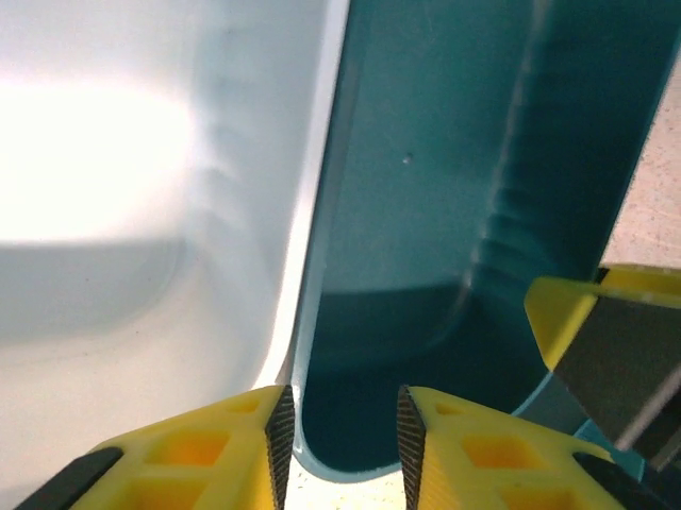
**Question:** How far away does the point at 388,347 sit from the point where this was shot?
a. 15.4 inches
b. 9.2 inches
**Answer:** b

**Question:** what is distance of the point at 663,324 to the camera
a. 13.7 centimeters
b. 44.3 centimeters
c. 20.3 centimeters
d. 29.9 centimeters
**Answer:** a

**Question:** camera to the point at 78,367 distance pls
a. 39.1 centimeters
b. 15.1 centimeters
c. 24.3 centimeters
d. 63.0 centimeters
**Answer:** b

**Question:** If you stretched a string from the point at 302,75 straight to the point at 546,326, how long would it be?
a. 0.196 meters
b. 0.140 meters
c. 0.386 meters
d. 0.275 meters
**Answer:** b

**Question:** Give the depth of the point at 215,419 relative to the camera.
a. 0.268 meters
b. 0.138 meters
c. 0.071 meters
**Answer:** c

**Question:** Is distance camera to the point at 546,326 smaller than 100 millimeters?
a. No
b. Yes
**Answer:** a

